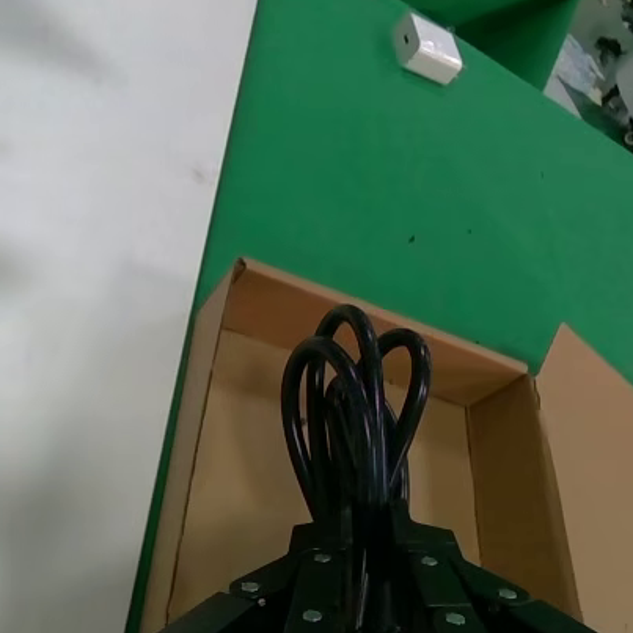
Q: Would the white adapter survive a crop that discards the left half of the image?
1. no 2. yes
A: 2
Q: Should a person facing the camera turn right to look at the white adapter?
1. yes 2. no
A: 2
